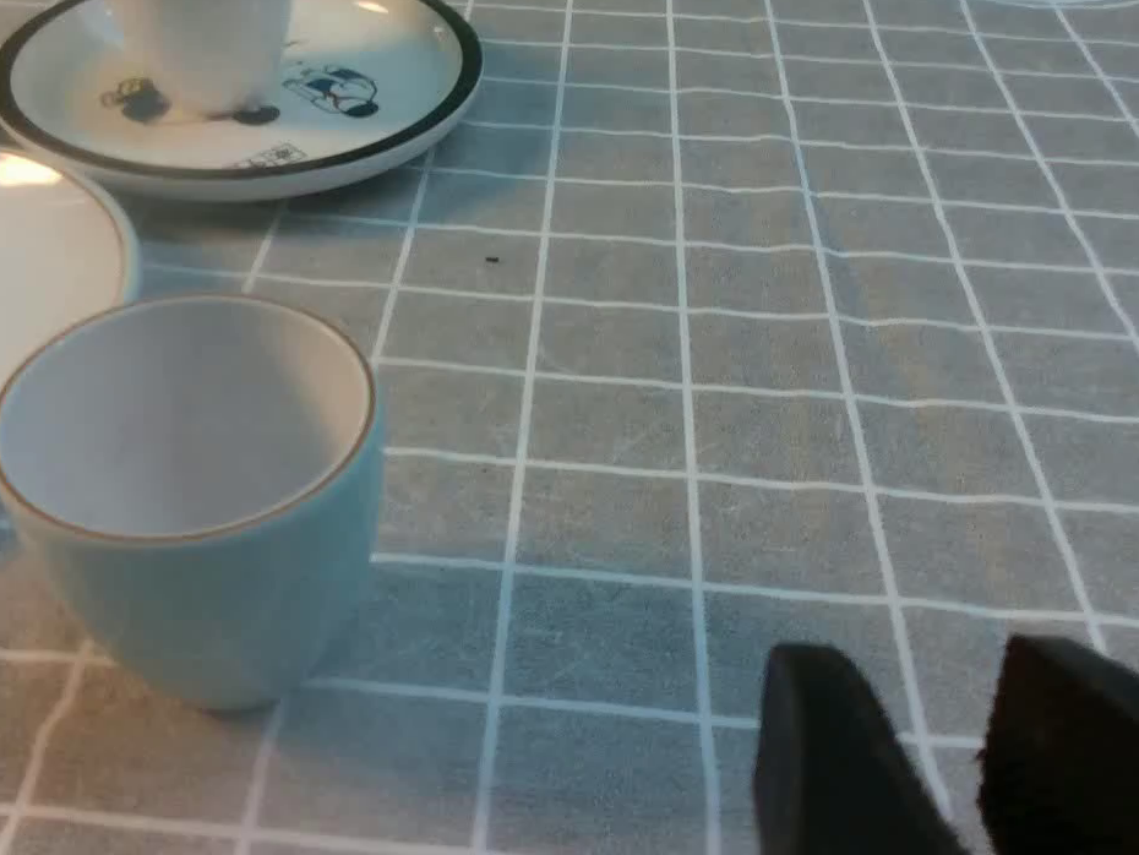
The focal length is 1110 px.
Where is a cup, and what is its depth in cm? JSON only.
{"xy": [221, 565], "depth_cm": 20.2}
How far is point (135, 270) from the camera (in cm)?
33.9
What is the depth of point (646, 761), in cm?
25.0
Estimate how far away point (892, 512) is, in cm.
30.4
